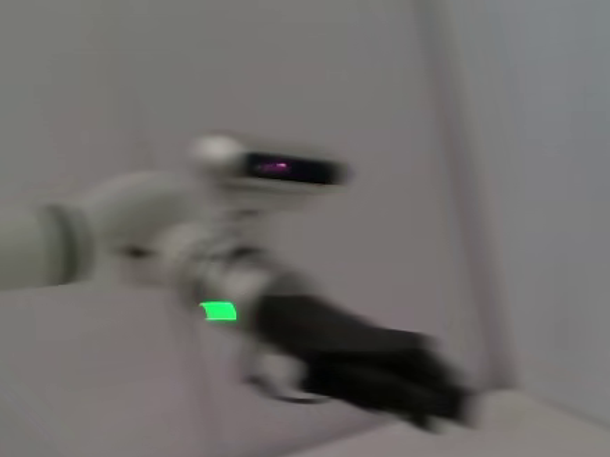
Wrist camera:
camera to point (514,90) distance pls
[centimetres] That's 91.7 centimetres.
How far from the camera would you say point (462,47) is? [centimetres] Estimated at 100.0 centimetres.
Has point (448,82) got more than 80 centimetres of space between it and the camera? Write 1 for yes and 0 for no. 1
I'd like the distance from the camera to point (485,189). [centimetres] 102.4 centimetres.
Camera distance of point (82,81)? [centimetres] Depth: 87.5 centimetres.
